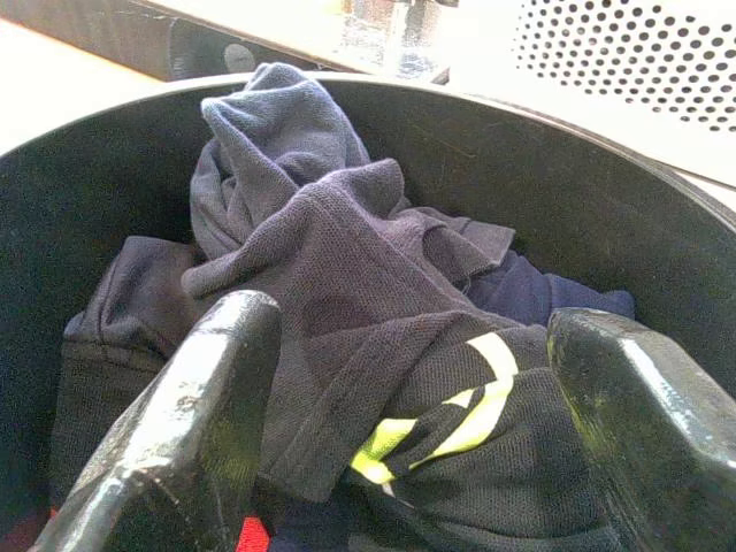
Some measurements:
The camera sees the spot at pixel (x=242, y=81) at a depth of 8.7 in.
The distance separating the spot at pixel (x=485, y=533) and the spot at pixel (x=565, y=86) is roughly 9.9 in.
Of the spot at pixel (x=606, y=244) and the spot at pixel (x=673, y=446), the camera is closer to the spot at pixel (x=673, y=446).
